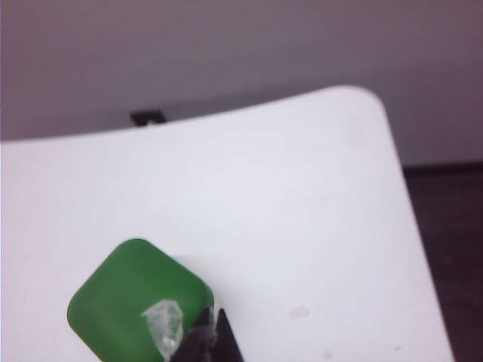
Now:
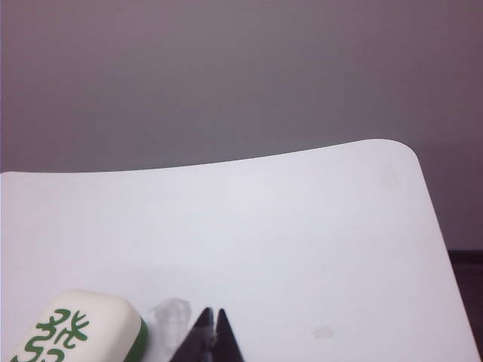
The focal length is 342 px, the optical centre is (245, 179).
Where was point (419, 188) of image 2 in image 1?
[383, 143]
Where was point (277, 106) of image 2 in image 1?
[231, 38]
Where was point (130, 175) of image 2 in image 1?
[78, 144]
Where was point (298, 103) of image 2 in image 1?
[253, 34]
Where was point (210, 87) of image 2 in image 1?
[152, 20]
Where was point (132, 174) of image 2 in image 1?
[79, 143]
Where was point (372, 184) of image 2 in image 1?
[337, 141]
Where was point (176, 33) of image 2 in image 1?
out of view
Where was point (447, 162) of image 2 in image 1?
[406, 85]
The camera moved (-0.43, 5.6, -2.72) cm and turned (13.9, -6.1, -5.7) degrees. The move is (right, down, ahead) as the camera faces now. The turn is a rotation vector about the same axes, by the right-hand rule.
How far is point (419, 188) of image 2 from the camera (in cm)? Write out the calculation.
In image 1: (383, 143)
Lens distortion: small
With the camera's turn undone = (383, 143) rotated by (-13.9, 6.1, 5.7) degrees = (428, 243)
Parallax in y = 243 - 188 = 55 px
Pixels from centre = 243 - 179 = 64 px
Depth = (focal length × move down - pixels from centre × move ahead) / parallax = (342 × 5.6 - 64 × (-2.72)) / 55 = (1915.2 - (-174.08)) / 55 = 2089.28 / 55 = 38.0 cm
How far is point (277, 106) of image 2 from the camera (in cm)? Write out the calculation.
In image 1: (231, 38)
Lens distortion: small
With the camera's turn undone = (231, 38) rotated by (-13.9, 6.1, 5.7) degrees = (277, 129)
Parallax in y = 129 - 106 = 23 px
Pixels from centre = 129 - 179 = -50 px
Depth = (focal length × move down - pixels from centre × move ahead) / parallax = (342 × 5.6 - (-50) × (-2.72)) / 23 = (1915.2 - 136) / 23 = 1779.2 / 23 = 77.4 cm
